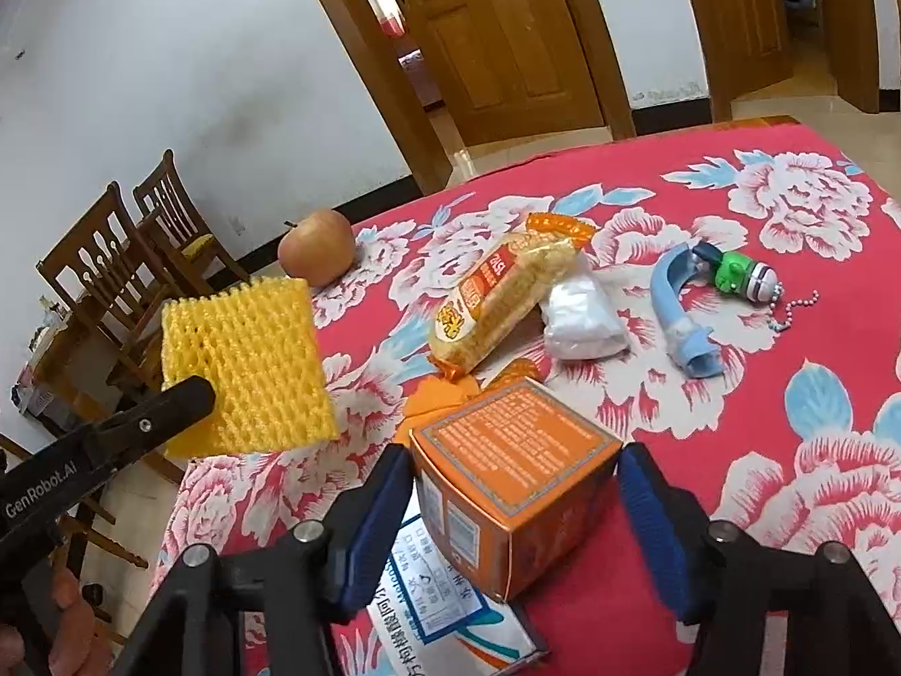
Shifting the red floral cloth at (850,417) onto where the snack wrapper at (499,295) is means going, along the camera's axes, 14.1 centimeters left, 5.1 centimeters up and 6.6 centimeters forward.
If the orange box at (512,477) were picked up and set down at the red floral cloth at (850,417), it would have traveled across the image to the right.
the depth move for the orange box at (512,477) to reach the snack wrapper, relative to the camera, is farther
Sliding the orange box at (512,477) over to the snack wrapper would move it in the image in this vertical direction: up.
